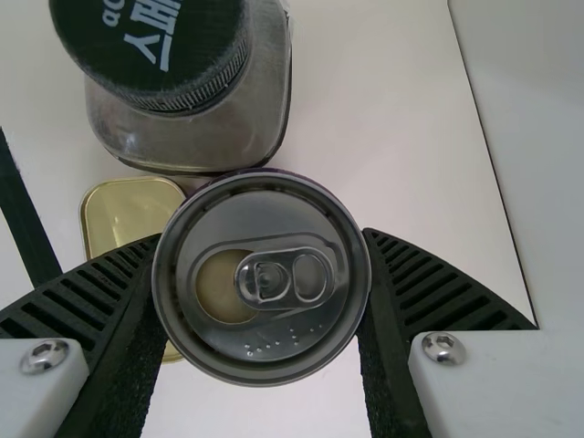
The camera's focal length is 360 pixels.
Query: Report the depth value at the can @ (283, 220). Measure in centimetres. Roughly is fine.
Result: Its depth is about 9cm.
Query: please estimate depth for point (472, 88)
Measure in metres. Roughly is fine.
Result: Maybe 0.25m.
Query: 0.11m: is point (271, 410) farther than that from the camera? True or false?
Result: true
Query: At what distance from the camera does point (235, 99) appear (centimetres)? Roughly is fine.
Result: Close to 10cm.
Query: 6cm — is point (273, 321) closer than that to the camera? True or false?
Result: false
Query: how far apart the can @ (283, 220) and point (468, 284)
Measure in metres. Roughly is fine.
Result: That's roughly 0.05m.
